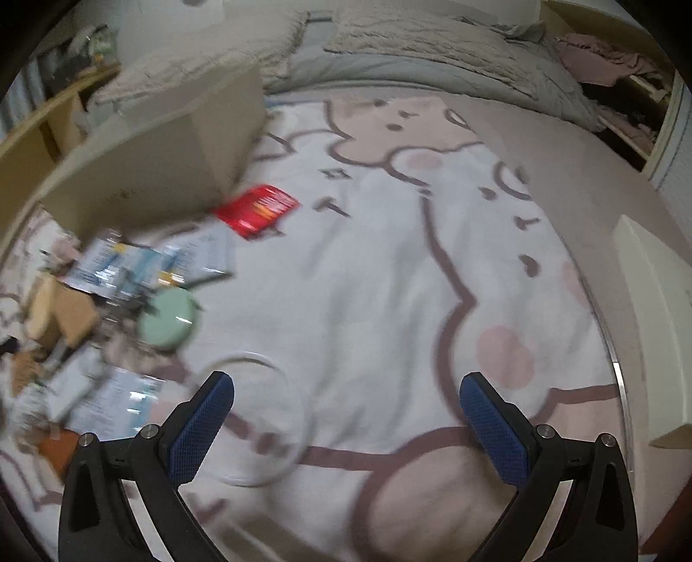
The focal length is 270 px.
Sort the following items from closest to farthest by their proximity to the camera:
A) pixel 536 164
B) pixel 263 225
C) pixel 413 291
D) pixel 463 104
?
pixel 413 291 → pixel 263 225 → pixel 536 164 → pixel 463 104

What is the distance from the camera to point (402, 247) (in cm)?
20.1

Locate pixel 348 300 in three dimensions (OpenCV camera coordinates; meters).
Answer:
(0.000, 0.002, 0.176)

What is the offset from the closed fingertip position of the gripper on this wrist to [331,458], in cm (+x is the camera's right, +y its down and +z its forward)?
(-1.0, 4.9, -0.6)

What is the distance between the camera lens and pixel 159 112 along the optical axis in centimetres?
30.9

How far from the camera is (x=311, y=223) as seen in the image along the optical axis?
22.1cm

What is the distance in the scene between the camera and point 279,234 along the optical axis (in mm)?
213

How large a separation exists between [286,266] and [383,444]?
0.137 m

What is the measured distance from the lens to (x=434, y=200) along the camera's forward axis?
234 millimetres

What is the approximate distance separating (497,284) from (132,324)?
288 millimetres

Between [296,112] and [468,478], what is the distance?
494 mm

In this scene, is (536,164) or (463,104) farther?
(463,104)

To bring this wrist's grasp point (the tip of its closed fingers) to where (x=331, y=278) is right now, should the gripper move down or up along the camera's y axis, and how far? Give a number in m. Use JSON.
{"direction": "up", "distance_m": 0.049}

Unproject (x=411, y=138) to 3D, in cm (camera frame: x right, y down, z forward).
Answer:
(8.8, -22.4, 32.1)

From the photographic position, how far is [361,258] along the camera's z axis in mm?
196

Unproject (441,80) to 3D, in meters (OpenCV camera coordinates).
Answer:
(0.265, -0.615, 0.537)

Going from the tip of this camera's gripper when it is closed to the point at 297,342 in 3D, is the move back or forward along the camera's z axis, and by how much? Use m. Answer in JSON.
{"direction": "forward", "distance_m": 0.031}

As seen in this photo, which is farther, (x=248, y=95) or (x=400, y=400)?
(x=248, y=95)

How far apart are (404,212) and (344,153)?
13.8cm

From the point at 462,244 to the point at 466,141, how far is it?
0.223 m

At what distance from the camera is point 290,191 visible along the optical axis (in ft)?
0.820

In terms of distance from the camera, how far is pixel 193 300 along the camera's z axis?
171mm

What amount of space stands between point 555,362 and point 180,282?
0.280 metres

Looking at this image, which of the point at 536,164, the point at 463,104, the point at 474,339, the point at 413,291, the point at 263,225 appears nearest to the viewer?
the point at 474,339

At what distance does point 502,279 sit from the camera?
0.181 m

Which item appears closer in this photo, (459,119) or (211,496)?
(211,496)

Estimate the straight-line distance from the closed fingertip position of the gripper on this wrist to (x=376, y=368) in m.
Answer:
0.026
